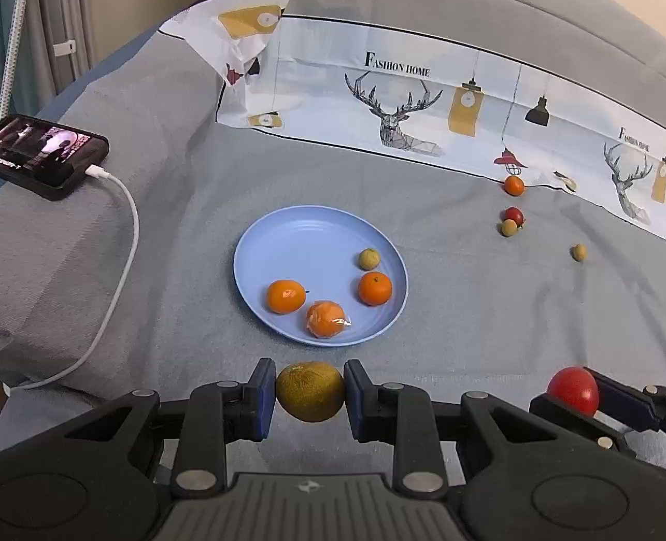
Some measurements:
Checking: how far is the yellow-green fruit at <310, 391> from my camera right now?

5.0 inches.

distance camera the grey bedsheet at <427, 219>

21.1 inches.

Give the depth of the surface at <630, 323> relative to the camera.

18.7 inches.

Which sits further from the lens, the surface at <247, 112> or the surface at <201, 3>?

The surface at <247, 112>.

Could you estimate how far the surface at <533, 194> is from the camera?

24.7 inches.

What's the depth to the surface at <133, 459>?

2.5 inches.

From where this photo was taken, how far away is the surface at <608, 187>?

28.0 inches.

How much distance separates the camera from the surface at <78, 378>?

9.1 inches.

